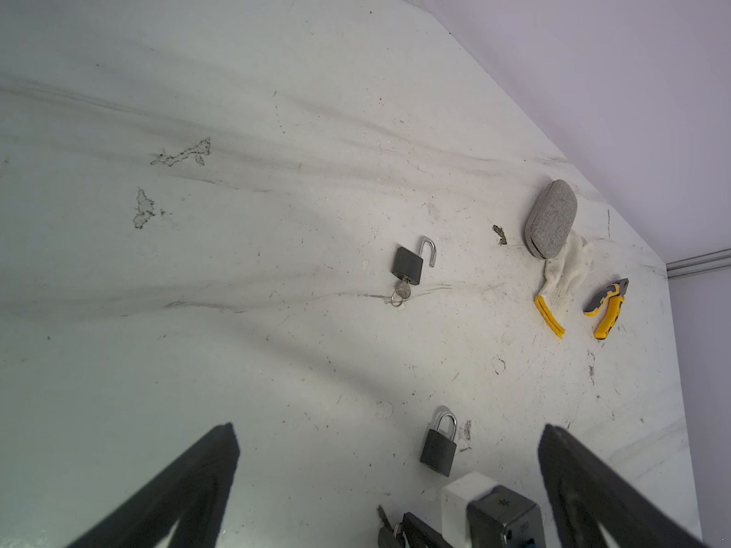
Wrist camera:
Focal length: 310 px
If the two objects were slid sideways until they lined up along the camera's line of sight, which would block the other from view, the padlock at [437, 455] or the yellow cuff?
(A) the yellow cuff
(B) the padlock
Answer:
B
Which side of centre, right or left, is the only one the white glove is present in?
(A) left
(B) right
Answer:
B
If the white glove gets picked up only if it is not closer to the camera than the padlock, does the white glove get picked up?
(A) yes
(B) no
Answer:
A
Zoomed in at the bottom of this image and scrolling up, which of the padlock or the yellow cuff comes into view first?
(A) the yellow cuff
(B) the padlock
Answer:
B
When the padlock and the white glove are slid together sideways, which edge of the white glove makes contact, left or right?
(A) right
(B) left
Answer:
B
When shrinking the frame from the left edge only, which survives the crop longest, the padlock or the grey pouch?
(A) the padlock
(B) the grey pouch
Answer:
B
